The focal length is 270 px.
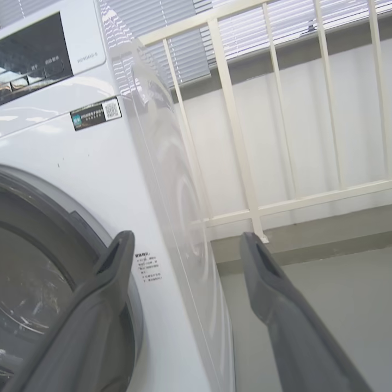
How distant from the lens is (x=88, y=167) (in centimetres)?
33.9

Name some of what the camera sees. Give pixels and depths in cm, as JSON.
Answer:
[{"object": "white railing", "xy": [283, 115], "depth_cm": 112.5}, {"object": "machine", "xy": [38, 162], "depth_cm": 34.4}]

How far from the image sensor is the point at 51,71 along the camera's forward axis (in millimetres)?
313

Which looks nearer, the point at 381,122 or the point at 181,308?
the point at 181,308

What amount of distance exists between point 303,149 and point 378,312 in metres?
0.653

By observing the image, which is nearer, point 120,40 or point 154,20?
point 120,40

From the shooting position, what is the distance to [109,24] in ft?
1.089

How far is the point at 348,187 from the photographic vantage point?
117.6 cm

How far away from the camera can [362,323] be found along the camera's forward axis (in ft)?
2.552

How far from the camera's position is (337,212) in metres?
1.313

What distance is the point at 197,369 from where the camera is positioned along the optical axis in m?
0.412

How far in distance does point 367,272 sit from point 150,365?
0.880m

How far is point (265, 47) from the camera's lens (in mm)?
993

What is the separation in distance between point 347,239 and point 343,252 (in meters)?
0.060

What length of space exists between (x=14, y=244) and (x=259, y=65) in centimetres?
103.6

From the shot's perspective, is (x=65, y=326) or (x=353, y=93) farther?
(x=353, y=93)

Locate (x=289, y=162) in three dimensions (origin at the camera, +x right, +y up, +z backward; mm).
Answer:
(396, 148, -1194)

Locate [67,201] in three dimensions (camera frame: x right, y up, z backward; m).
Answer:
(-0.171, -0.007, -0.350)
